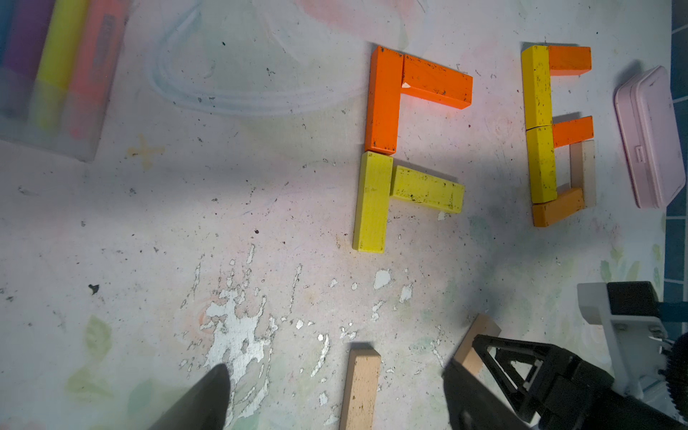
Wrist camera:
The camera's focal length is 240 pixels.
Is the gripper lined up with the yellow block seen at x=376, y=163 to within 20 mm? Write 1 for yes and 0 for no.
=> 0
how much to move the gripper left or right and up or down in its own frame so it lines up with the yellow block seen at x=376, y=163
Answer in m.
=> right by 0.038 m, up by 0.035 m
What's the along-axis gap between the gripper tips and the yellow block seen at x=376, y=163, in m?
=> 0.170 m
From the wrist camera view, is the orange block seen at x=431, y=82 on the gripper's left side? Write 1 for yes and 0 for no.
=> 0
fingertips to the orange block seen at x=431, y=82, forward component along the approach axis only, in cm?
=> 22.2 cm
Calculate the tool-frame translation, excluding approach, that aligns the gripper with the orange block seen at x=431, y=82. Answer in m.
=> right by 0.097 m, up by 0.101 m
